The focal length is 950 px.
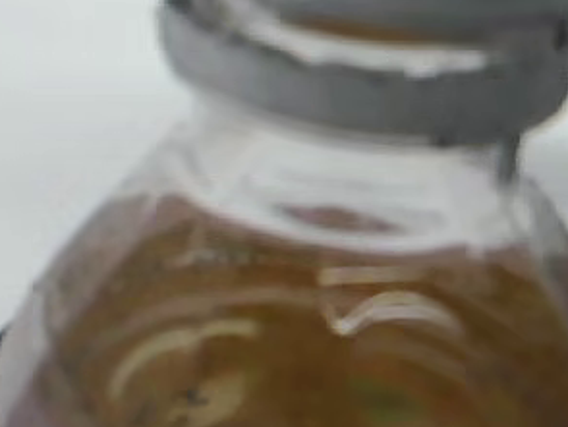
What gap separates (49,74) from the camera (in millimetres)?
490

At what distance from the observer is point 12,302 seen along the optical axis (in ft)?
1.13

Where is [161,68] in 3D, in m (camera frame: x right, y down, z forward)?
(-0.065, -0.077, 0.498)

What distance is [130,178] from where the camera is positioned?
0.39 meters

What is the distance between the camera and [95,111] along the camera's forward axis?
46.1cm

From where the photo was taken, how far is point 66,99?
18.48 inches

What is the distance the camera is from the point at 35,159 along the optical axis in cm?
42.3

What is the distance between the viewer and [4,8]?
55.7cm

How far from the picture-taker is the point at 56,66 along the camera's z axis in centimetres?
49.8

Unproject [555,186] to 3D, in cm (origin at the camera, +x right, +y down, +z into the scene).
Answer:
(11.8, -1.2, 41.7)

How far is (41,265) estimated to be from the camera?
1.190ft
